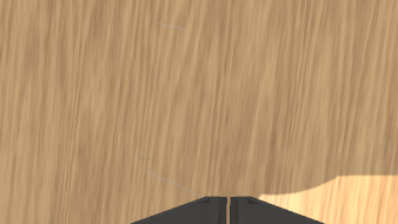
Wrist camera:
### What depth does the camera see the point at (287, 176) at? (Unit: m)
approx. 0.169 meters

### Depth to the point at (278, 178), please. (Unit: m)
approx. 0.169 meters

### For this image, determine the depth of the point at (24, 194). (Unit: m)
approx. 0.173 meters

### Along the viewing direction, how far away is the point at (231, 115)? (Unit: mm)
approx. 166 millimeters

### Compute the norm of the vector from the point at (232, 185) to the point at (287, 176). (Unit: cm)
approx. 1.9 centimeters

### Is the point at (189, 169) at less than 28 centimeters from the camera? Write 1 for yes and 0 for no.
1

